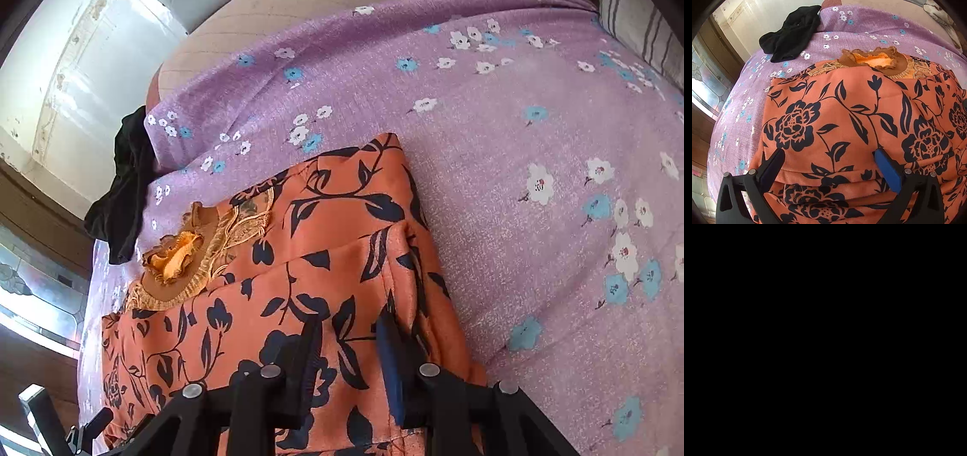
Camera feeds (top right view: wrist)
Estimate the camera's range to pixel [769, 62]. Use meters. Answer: 0.316 meters from the camera.
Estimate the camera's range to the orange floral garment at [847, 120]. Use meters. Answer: 0.117 meters from the camera.
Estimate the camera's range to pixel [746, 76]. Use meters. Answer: 0.346 meters from the camera.
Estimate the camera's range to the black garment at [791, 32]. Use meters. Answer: 0.267 meters from the camera.
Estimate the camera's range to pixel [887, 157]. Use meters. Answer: 0.083 meters from the camera.
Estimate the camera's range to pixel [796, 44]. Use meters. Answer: 0.286 meters from the camera.
